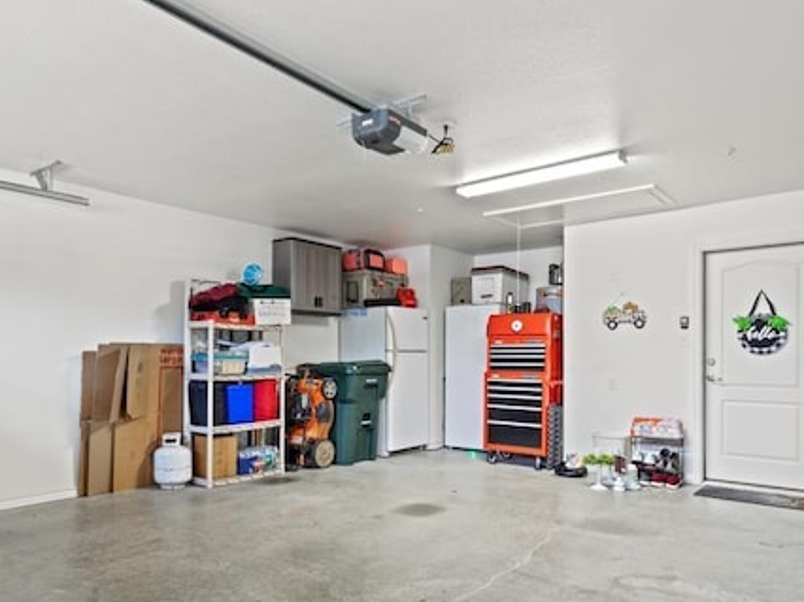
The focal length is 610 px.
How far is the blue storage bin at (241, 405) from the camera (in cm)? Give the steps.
Endpoints: (239, 382), (239, 423)
Real size: about 39.5 cm
Apparent size = 423 - 382 = 41 px
Distance = focal length * real size / apparent size = 610 * 39.5 / 41 = 587.7 cm
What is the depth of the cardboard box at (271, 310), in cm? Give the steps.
Endpoints: (252, 312), (291, 312)
Real size: about 39.1 cm
Apparent size = 291 - 252 = 39 px
Distance = focal length * real size / apparent size = 610 * 39.1 / 39 = 611.6 cm
